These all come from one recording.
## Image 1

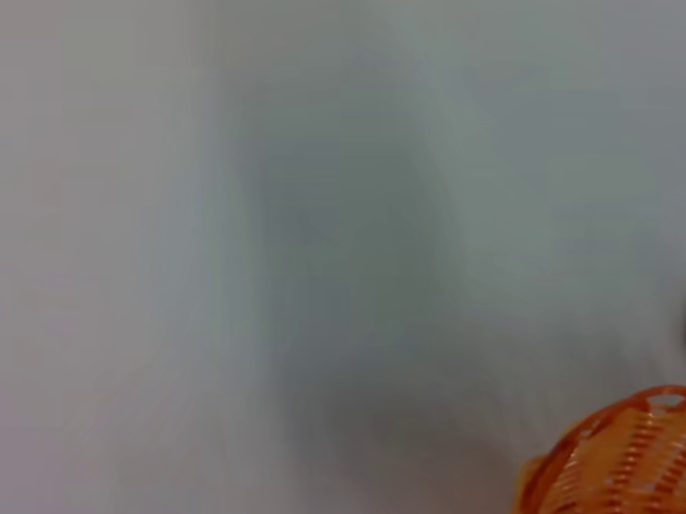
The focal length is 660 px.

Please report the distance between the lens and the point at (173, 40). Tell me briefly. That's 0.313m.
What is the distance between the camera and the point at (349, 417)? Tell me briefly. Depth: 0.294m.
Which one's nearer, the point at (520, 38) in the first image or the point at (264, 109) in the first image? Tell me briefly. the point at (264, 109) in the first image
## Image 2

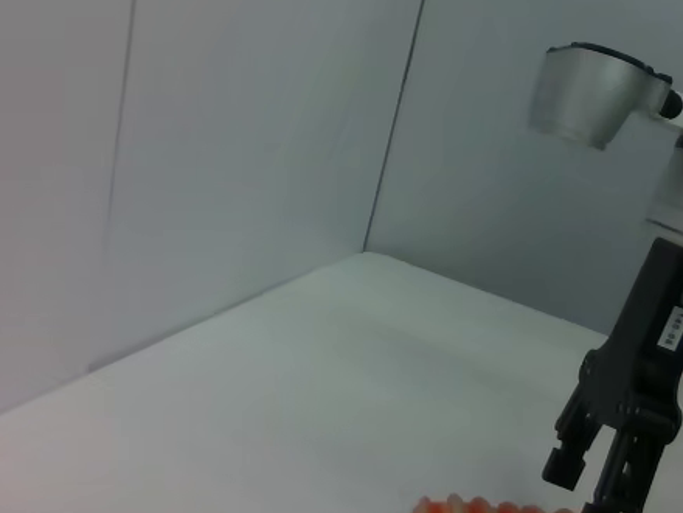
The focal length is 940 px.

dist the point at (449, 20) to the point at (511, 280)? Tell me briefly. Just about 0.256m.
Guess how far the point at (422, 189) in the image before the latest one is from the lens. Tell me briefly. I'd say 0.328m.
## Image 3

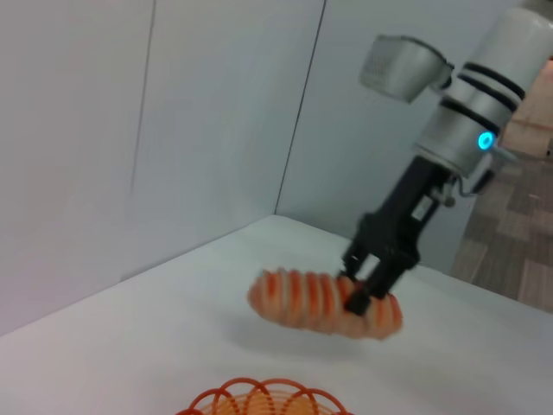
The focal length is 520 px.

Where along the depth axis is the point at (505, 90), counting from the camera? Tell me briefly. I'd say 0.399m.
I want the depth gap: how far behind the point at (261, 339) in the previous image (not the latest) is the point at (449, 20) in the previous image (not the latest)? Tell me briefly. Depth difference is 0.184m.
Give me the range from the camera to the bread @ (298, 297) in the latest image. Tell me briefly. Roughly 0.459m.
